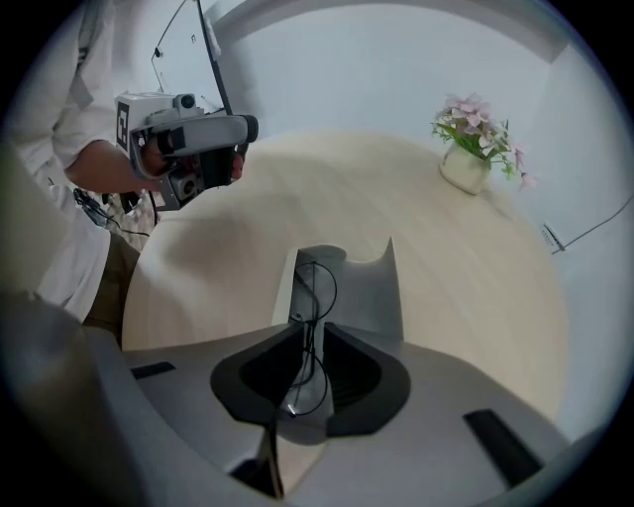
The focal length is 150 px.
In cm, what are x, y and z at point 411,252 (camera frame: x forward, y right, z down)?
(15.7, 11.1, 0.1)

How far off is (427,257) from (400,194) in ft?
0.388

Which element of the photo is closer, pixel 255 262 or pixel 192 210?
pixel 255 262

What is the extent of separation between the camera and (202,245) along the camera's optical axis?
179 millimetres

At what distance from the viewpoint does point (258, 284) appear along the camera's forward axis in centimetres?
14.7

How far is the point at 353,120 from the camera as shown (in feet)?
2.091

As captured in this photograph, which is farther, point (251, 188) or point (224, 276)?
point (251, 188)

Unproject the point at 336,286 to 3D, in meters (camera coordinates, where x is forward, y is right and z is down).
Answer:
(0.141, 0.019, 0.034)

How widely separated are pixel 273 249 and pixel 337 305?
93mm

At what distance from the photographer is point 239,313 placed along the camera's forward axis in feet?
0.432

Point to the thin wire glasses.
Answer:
(315, 290)

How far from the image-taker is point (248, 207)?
0.210 meters

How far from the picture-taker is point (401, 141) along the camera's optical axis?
1.189 feet

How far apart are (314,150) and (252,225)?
0.248m

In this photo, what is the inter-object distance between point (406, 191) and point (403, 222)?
3.09 inches

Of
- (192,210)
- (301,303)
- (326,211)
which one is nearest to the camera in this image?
(301,303)

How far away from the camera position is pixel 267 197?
21.9cm

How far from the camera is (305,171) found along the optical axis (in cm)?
25.5
